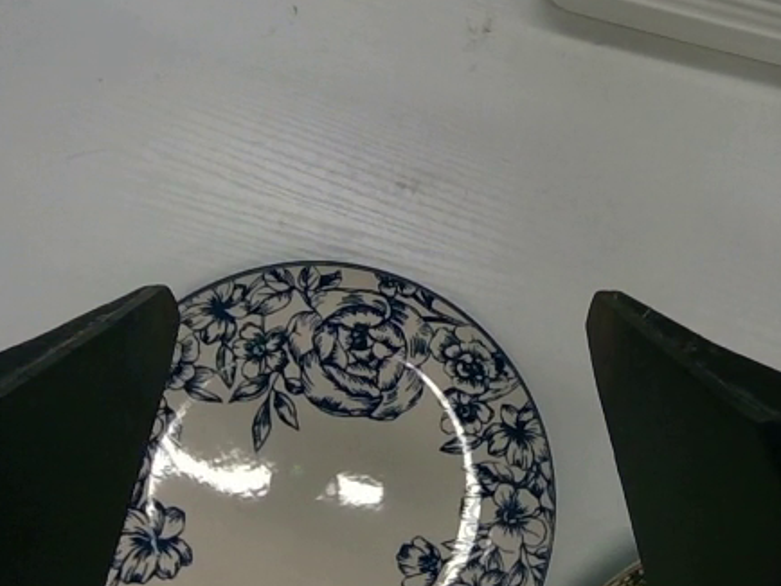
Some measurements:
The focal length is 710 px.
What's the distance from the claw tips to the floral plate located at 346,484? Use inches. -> 7.9 in
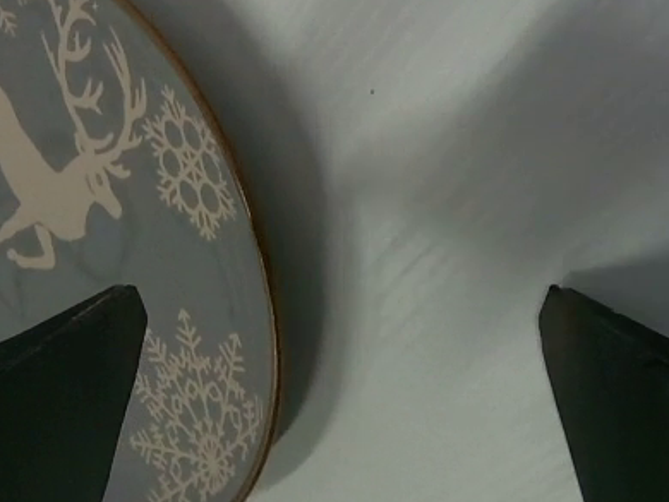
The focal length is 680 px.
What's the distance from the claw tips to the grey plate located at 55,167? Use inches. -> 5.0 in
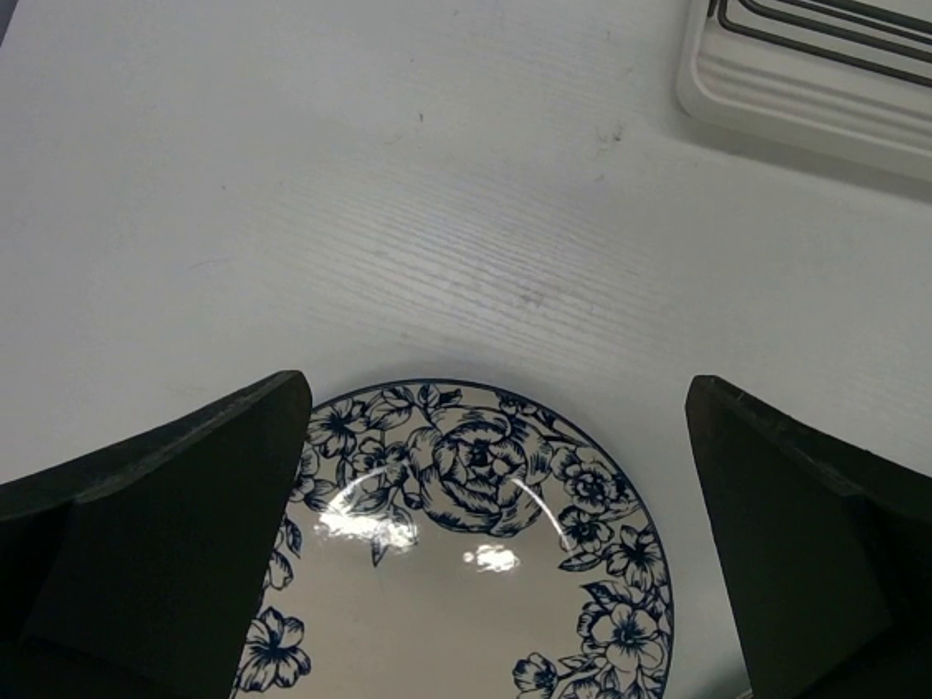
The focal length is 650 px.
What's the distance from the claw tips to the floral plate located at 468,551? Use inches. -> 6.8 in
